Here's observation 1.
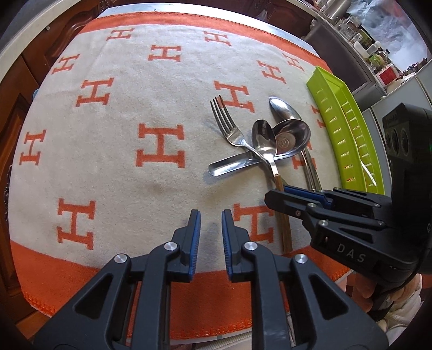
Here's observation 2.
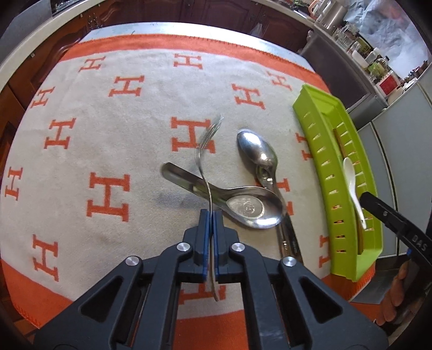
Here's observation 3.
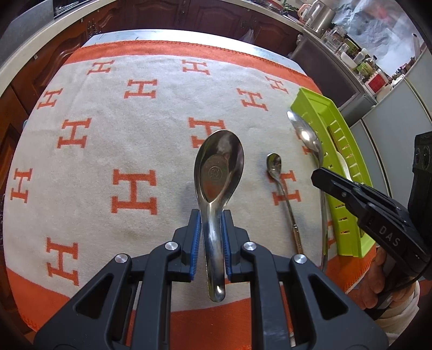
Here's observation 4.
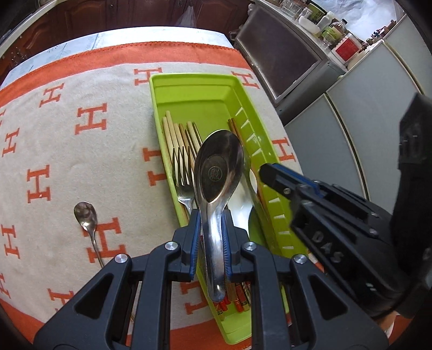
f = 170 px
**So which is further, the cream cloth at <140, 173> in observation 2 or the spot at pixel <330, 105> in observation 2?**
the spot at pixel <330, 105> in observation 2

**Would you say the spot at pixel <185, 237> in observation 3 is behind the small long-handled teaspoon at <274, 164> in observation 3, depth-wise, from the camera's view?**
nope

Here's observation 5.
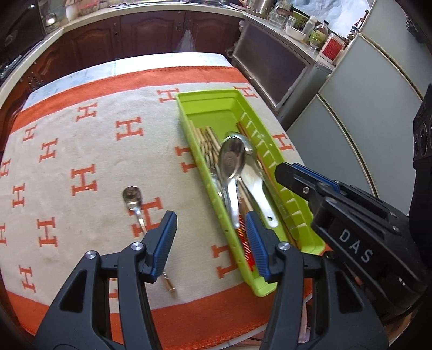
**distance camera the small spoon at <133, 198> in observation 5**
approximately 19.0 cm

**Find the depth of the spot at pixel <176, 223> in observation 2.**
approximately 14.1 cm

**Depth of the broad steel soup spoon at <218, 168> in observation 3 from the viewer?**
approximately 12.6 cm

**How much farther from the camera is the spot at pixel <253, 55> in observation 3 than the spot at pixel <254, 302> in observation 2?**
30.7 cm

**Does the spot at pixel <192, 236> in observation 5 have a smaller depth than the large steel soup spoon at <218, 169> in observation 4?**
nope

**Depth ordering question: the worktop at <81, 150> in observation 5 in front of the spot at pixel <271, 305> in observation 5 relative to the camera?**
nope

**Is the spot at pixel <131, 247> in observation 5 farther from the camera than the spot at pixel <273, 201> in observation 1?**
nope

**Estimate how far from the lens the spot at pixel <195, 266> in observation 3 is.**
approximately 7.4 cm

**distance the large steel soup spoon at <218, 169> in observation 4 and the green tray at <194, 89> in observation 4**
approximately 13.2 cm

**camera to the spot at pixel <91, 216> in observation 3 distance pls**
approximately 12.4 cm

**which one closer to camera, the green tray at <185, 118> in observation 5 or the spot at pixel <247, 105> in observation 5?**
the green tray at <185, 118> in observation 5

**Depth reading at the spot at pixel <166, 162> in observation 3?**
approximately 16.9 cm

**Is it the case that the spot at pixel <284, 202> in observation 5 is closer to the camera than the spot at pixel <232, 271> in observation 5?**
nope

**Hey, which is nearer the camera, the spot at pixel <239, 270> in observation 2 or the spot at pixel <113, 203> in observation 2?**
the spot at pixel <239, 270> in observation 2

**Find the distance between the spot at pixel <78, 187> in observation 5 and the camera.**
approximately 18.4 cm

